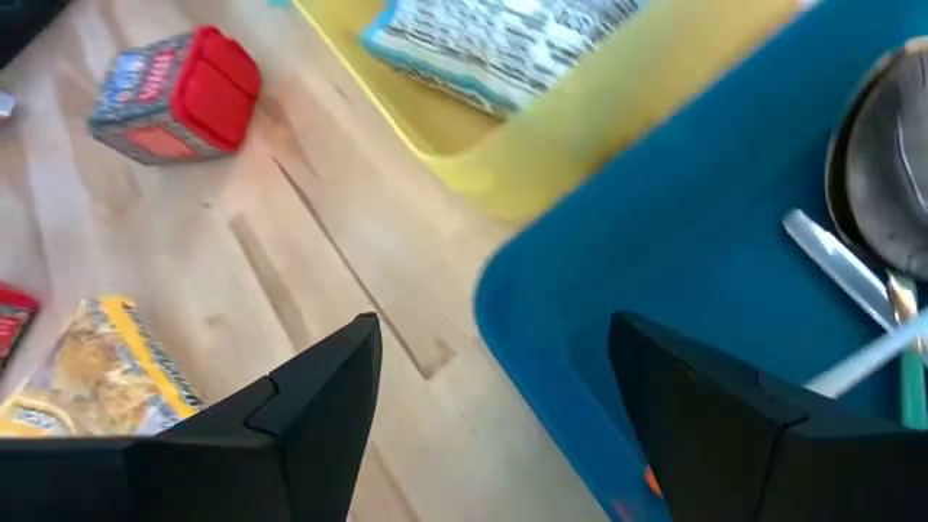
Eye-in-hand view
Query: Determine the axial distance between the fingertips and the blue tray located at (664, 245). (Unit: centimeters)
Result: 6.8 cm
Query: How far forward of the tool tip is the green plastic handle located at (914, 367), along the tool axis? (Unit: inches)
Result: 0.7 in
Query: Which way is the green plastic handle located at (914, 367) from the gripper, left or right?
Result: Right
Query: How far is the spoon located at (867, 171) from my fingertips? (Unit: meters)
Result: 0.124 m
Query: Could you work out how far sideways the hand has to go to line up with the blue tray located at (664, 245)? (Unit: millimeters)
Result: Right: 65 mm
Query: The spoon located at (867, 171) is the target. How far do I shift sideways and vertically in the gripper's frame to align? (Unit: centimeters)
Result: Right: 11.1 cm, up: 3.1 cm
